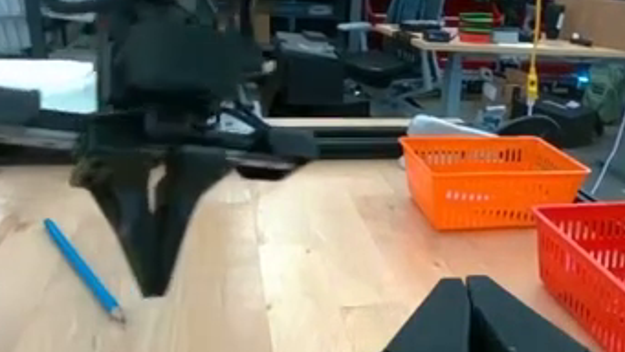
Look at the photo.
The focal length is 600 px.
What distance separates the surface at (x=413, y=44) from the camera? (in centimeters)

245.2 centimeters from the camera.

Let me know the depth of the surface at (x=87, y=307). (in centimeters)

Close to 39.7 centimeters.

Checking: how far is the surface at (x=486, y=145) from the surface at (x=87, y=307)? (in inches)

Around 15.4 inches.

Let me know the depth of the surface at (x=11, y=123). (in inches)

11.9 inches, roughly.

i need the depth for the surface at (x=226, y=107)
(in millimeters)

It's 338 millimeters away.

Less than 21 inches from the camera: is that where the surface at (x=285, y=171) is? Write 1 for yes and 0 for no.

1

